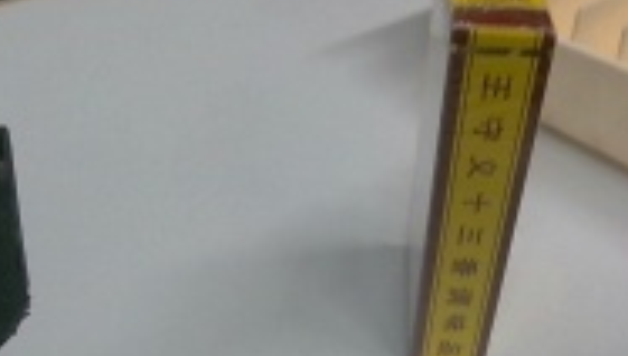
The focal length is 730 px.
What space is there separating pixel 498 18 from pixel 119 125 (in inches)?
9.14

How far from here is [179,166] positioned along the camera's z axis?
0.323 m

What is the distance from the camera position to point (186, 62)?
1.306 ft

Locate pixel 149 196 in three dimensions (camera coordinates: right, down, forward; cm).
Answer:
(-6.9, 0.7, 30.7)

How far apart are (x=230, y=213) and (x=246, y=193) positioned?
0.014 m

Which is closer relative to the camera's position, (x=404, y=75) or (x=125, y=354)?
(x=125, y=354)

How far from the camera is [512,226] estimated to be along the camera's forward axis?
0.192m

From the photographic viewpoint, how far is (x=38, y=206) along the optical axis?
30.3 cm

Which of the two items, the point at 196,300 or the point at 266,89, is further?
the point at 266,89

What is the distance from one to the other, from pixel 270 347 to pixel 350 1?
0.908 ft

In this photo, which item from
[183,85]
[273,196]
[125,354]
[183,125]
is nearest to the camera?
[125,354]

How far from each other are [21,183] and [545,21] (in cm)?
23.9

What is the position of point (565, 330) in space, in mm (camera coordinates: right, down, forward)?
(85, 51, 249)

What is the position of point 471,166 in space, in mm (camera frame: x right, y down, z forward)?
(39, -3, 181)

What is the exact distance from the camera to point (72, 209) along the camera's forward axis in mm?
300

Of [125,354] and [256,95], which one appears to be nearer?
[125,354]

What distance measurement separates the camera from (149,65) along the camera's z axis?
396mm

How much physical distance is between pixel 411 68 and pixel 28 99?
7.86 inches

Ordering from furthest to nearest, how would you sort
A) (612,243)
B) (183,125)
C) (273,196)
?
1. (183,125)
2. (273,196)
3. (612,243)

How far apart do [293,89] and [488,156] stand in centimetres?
20.9

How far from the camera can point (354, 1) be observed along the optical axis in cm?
46.0

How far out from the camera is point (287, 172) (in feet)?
1.047

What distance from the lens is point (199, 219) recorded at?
0.294 m
